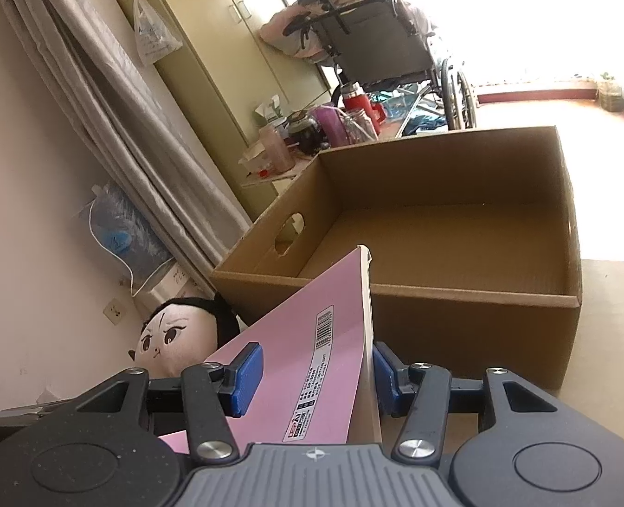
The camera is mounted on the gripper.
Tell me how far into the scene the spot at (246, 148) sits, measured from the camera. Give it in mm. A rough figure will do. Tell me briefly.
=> Around 1302 mm.
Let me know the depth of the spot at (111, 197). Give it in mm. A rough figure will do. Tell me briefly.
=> Somewhere near 1021 mm.
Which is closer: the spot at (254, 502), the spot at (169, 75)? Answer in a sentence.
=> The spot at (254, 502) is in front.
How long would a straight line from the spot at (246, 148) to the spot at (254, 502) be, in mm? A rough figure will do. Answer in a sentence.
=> I'd say 1363 mm.
